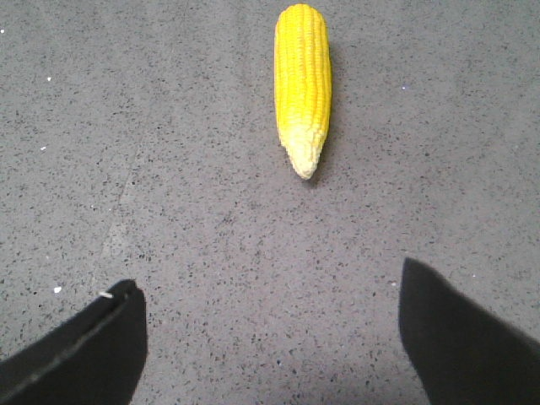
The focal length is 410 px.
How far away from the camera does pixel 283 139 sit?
0.315 metres

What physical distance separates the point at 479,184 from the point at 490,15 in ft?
0.781

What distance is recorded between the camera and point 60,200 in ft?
1.038

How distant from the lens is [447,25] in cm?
43.8

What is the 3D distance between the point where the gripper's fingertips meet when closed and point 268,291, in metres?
0.158

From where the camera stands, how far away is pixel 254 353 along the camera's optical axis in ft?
0.815

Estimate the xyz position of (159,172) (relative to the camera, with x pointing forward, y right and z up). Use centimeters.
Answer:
(33.1, -8.6, 1.6)

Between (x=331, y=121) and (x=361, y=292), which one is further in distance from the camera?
(x=331, y=121)

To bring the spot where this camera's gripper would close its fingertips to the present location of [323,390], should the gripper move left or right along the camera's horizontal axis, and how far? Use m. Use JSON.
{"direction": "right", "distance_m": 0.029}

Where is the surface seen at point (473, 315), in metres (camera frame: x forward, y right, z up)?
(0.087, 0.043, -0.026)

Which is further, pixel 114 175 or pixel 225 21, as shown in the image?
pixel 225 21

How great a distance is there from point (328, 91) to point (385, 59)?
0.374 feet

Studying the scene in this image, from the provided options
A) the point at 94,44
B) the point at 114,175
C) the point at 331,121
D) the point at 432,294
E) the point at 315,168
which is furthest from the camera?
the point at 94,44

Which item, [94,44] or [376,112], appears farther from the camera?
[94,44]

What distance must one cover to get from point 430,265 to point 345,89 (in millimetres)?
182

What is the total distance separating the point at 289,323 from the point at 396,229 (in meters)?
0.102

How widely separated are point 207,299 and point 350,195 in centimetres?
13.0

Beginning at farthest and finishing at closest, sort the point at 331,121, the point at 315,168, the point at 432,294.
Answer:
the point at 331,121, the point at 315,168, the point at 432,294

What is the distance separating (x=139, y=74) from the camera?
40.3 cm

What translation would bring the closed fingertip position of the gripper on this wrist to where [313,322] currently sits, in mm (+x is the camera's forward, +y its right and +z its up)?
(142, 26, -49)

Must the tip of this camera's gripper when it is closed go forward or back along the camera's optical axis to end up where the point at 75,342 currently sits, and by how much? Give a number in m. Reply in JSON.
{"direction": "back", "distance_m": 0.035}

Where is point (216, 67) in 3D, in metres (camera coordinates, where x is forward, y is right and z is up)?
(0.408, -0.050, 0.123)

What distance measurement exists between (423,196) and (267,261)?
12.9cm

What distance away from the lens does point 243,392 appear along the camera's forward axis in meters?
0.236

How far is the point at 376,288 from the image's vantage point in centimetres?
27.0

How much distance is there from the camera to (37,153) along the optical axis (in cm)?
34.3

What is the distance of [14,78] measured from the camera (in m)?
0.401
